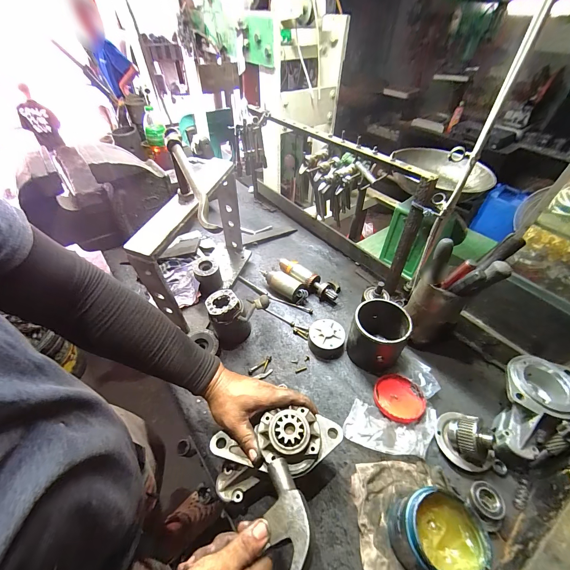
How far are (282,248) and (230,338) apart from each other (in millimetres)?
361

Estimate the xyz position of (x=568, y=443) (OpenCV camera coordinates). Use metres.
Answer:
(0.433, 0.242, 0.423)

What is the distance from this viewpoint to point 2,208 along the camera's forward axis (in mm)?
258

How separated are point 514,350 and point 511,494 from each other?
262 millimetres

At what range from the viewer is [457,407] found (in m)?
0.533

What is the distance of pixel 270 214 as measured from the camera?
1.036 m

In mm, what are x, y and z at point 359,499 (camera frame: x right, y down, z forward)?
(116, 333, 430)

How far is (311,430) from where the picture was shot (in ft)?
1.315

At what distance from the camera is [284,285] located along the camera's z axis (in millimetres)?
714

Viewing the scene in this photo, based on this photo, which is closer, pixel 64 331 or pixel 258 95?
pixel 64 331

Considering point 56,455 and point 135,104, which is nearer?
point 56,455

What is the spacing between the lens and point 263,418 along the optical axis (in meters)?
0.417

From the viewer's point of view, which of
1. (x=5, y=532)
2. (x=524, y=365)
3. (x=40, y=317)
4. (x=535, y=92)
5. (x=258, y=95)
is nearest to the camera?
(x=5, y=532)

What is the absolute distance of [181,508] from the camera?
1011 mm

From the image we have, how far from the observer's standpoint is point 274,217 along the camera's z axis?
1020 millimetres

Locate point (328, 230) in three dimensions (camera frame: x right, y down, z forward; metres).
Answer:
(0.143, -0.180, 0.914)

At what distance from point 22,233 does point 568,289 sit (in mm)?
821

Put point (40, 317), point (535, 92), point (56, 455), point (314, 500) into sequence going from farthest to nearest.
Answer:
point (535, 92) > point (314, 500) > point (40, 317) > point (56, 455)

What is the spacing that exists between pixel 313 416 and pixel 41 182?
0.780 m

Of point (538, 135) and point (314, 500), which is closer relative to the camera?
point (314, 500)

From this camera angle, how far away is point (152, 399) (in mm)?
1321

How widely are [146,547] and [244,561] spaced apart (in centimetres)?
39.2

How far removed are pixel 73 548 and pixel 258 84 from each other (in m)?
1.306
